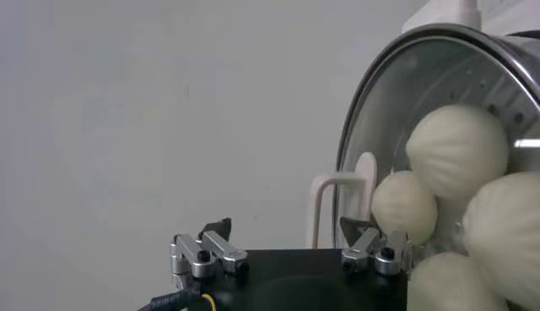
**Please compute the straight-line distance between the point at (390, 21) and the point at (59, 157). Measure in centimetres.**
64.8 cm.

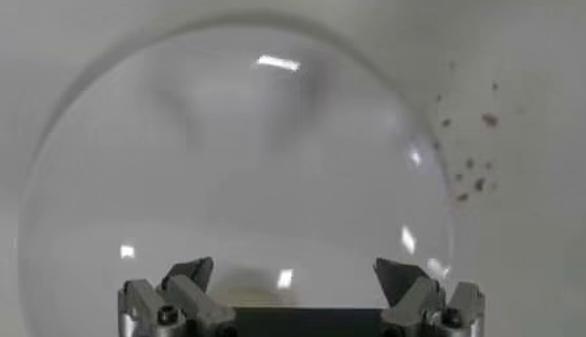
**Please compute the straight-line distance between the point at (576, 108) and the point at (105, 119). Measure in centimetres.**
39.6 cm.

